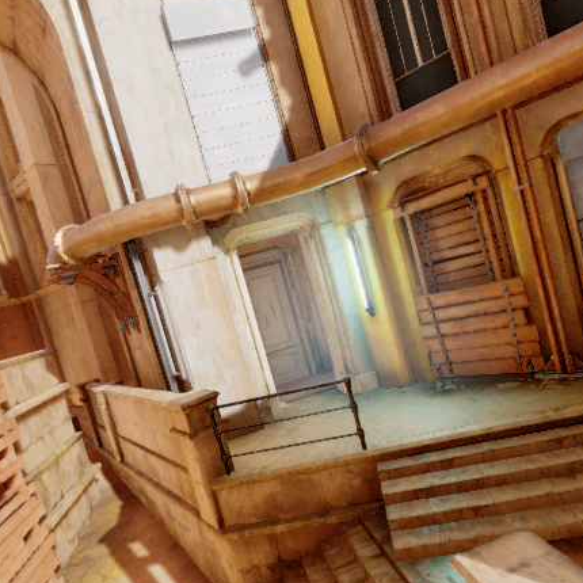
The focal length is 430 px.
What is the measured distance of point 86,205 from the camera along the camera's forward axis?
9638 millimetres

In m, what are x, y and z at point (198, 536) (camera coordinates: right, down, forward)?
(-1.54, 4.05, 6.88)

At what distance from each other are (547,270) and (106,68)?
765cm

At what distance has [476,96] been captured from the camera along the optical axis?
566 centimetres

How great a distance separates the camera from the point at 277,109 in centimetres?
804

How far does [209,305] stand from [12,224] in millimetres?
12954

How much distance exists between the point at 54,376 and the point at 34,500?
342 cm

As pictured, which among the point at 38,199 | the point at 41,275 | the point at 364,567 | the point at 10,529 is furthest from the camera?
the point at 41,275

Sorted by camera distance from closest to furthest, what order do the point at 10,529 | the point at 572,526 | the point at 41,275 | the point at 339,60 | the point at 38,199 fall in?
the point at 572,526 → the point at 10,529 → the point at 339,60 → the point at 38,199 → the point at 41,275

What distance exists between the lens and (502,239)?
22.7 feet

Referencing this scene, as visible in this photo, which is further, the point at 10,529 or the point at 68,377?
the point at 68,377

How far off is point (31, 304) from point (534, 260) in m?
16.9

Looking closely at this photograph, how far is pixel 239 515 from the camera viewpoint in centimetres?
572

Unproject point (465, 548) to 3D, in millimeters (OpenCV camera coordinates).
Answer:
(1731, 2573, 4236)

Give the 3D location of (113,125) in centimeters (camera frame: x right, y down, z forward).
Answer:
(-306, -281, 749)

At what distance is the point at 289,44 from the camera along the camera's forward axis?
8.17 m

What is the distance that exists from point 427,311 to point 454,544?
407 centimetres

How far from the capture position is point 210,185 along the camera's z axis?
23.3ft

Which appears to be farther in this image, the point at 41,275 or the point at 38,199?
the point at 41,275

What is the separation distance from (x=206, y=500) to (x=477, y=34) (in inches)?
303

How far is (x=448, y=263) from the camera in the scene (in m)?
7.49

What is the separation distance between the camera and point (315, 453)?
5923mm

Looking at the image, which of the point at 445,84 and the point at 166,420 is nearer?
the point at 166,420
